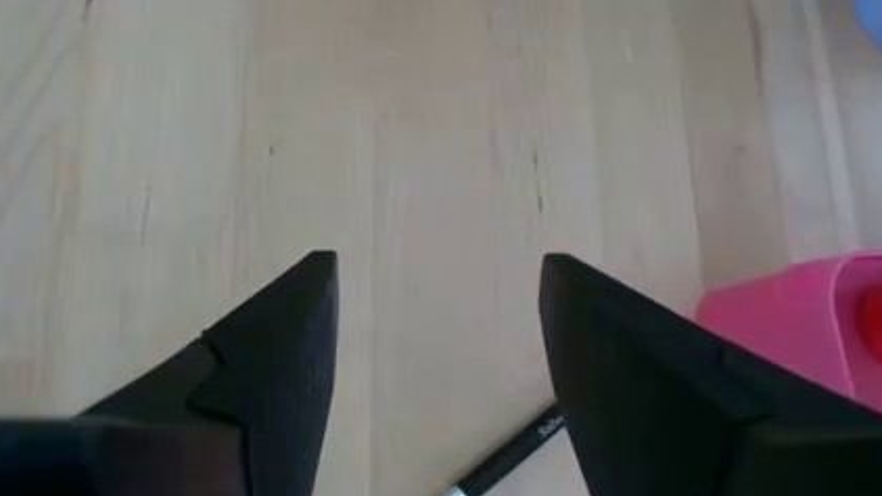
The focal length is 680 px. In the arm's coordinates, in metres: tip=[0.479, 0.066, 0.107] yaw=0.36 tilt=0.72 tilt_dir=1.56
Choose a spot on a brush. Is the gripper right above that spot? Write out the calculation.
Brush: pixel (475, 480)
Where the gripper would land: (304, 329)
Gap right in the picture ≈ 0.057 m
Gap up in the picture ≈ -0.046 m
Picture right, in the arm's axes = (cos(yaw), sin(yaw)) = (cos(0.36), sin(0.36)) = (0.936, 0.352)
Picture up, in the arm's axes = (-sin(yaw), cos(yaw)) = (-0.352, 0.936)
Move = gap right × picture right + gap up × picture up = 0.057 × (0.936, 0.352) + (-0.046) × (-0.352, 0.936) = (0.070, -0.023) m
New position = tip + move = (0.479, 0.066) + (0.070, -0.023) = (0.549, 0.043) m
Length of the move = √(0.070² + (-0.023)²) = 0.074 m
Lined up (within 0.02 m)? 0.074 ≥ 0.02, so no
